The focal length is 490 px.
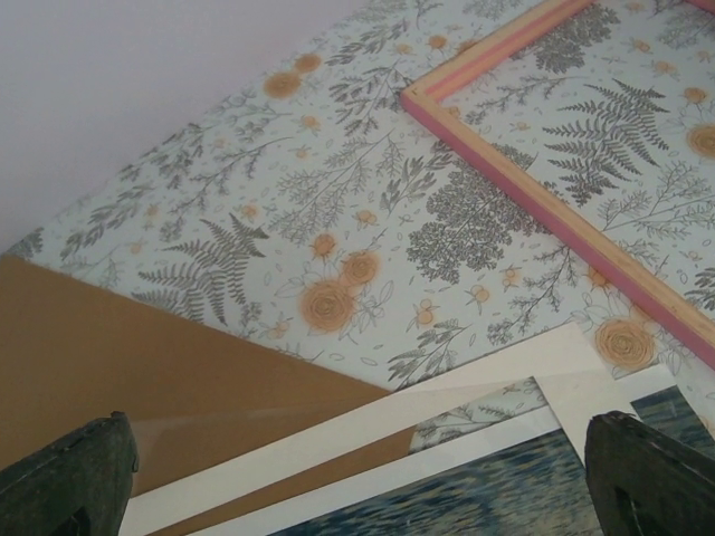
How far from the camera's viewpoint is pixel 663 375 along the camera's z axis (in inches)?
13.13

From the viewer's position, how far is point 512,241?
397 mm

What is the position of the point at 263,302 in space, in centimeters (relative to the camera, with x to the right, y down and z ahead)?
(-7.7, 2.8, 39.4)

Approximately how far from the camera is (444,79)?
1.576 ft

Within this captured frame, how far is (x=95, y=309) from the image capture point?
403mm

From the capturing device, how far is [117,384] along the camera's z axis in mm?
368

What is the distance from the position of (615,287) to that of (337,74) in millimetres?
342

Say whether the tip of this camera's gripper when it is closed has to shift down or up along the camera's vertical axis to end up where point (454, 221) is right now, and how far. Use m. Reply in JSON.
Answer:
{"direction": "up", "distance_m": 0.073}

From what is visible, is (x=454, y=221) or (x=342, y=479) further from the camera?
(x=454, y=221)

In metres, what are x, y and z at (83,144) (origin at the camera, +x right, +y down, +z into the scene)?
(-0.255, -0.115, 0.440)

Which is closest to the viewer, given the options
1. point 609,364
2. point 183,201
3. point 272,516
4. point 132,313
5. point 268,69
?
point 272,516

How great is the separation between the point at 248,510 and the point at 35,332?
0.241 meters

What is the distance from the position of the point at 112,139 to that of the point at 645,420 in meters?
0.502

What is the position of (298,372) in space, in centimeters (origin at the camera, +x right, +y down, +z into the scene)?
(-4.4, 7.8, 35.9)

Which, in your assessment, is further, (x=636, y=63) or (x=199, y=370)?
(x=636, y=63)

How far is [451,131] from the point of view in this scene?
1.447ft

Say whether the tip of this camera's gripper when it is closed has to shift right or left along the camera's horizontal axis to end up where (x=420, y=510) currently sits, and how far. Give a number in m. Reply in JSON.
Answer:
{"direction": "right", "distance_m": 0.040}

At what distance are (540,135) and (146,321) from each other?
382 mm

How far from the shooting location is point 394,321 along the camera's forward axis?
0.375 m

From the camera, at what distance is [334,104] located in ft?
1.616

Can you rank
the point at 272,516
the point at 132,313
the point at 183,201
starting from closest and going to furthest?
the point at 272,516
the point at 132,313
the point at 183,201

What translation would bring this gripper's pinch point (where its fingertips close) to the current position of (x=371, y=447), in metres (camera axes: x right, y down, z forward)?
(0.010, 0.088, 0.234)

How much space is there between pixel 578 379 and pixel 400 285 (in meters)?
0.144

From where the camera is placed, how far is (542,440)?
12.70 inches

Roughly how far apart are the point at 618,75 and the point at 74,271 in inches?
21.45

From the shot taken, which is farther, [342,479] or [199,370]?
[199,370]

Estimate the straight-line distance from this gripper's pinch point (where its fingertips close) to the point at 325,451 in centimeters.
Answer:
25.3
